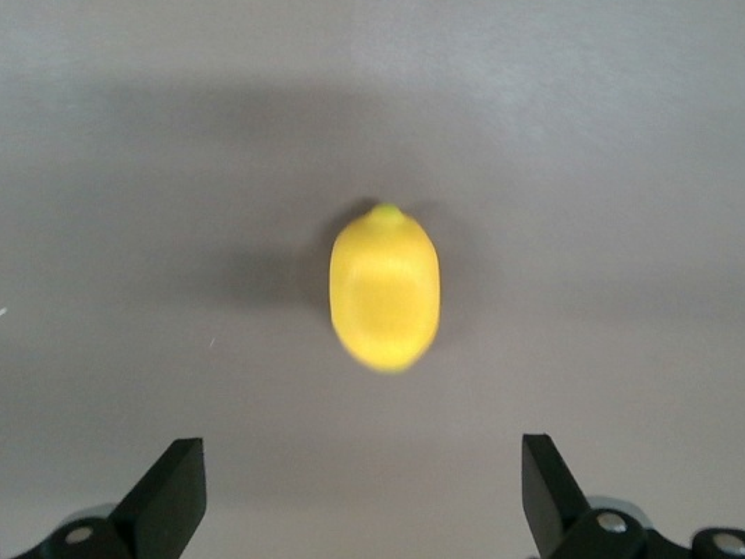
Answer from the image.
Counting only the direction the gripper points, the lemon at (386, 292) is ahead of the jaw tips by 10.2 centimeters.
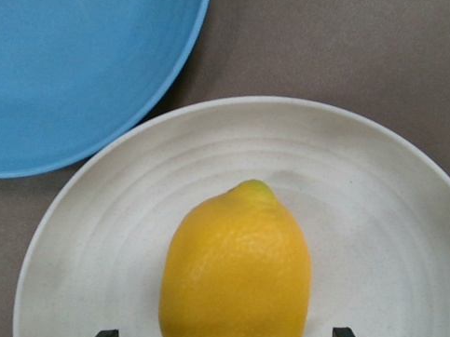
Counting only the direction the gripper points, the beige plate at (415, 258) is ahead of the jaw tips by 0.9 centimeters.
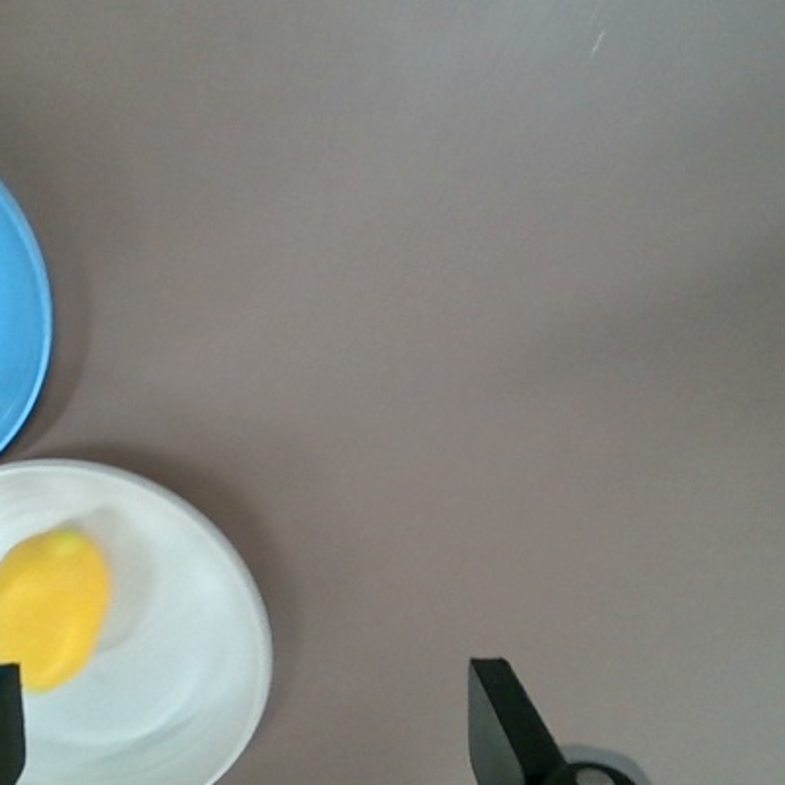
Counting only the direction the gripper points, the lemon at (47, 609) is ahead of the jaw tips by 20.5 centimeters.
